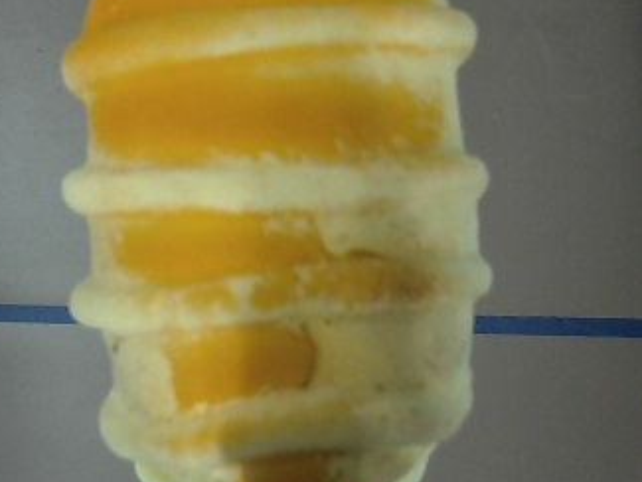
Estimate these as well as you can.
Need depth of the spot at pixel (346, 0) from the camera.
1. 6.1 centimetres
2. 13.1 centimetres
2.
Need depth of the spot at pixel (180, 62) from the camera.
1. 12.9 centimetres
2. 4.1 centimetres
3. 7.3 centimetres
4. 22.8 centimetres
1.
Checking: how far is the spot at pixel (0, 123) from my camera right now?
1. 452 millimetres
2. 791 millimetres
1.
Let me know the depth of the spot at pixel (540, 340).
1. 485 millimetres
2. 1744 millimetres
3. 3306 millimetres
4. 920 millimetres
1.
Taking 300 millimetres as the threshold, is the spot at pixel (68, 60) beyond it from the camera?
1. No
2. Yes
1.
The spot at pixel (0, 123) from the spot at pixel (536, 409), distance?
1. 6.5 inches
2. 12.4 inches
2.
